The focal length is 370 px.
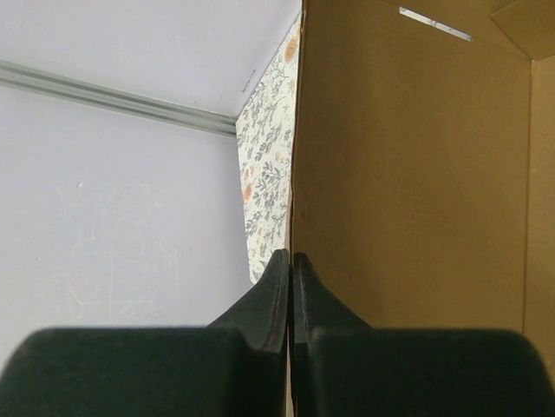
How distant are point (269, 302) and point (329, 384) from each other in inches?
2.48

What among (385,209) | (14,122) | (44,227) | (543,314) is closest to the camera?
(385,209)

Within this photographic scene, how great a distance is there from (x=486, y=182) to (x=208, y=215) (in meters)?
0.569

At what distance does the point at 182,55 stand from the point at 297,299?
694 millimetres

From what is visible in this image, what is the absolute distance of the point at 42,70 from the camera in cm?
68.9

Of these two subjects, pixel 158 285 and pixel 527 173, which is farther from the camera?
pixel 158 285

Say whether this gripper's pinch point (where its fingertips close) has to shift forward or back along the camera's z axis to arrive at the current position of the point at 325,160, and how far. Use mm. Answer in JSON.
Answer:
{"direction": "forward", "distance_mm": 44}

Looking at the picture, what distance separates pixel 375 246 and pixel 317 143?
0.063 meters

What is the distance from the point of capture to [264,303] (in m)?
0.092

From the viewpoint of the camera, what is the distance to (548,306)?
0.736 feet

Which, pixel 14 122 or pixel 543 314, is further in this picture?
pixel 14 122

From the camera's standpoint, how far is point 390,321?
19.7cm

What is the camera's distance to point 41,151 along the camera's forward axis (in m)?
0.643

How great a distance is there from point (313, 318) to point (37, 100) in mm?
771

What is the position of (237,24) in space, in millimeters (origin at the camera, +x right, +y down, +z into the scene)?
(-69, -318, 653)

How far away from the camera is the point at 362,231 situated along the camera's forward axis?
0.646 feet

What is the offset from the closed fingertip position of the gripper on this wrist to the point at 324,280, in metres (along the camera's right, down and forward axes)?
(0.017, 0.015, 0.034)

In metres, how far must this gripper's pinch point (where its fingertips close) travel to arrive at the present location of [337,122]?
0.086

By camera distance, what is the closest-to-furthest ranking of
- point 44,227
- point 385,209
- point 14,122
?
point 385,209
point 44,227
point 14,122

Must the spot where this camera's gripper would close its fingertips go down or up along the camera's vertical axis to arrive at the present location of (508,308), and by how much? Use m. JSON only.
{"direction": "down", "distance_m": 0.044}

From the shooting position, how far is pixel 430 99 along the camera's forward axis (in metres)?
0.222

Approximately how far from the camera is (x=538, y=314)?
228 mm

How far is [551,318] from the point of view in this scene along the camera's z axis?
0.222 meters

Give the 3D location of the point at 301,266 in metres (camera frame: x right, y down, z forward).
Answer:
(0.008, 0.019, 0.124)

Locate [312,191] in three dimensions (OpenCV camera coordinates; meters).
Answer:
(0.018, -0.008, 0.187)

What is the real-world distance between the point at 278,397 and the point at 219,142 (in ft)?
2.639

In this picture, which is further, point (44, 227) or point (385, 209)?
point (44, 227)
